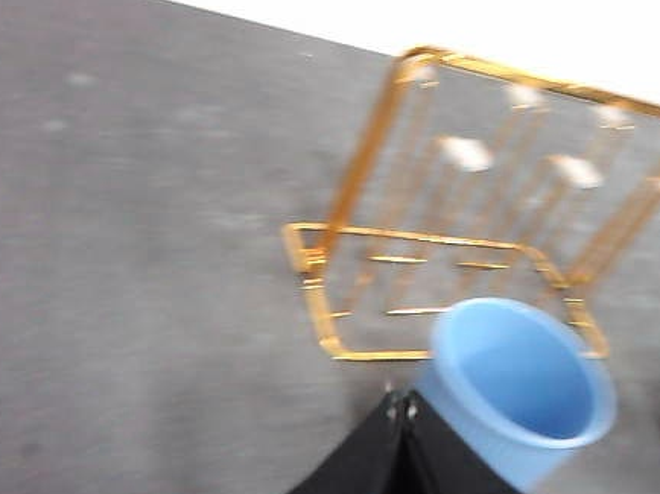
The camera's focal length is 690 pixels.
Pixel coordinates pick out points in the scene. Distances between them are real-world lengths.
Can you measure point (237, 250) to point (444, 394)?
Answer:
21.3 centimetres
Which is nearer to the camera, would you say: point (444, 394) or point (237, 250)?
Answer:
point (444, 394)
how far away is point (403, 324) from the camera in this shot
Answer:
45.5 centimetres
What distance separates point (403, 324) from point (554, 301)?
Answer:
15.6 centimetres
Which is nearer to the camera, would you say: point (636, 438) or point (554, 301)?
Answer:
point (636, 438)
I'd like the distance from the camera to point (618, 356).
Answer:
51.0 centimetres
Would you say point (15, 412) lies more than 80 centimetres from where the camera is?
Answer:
no
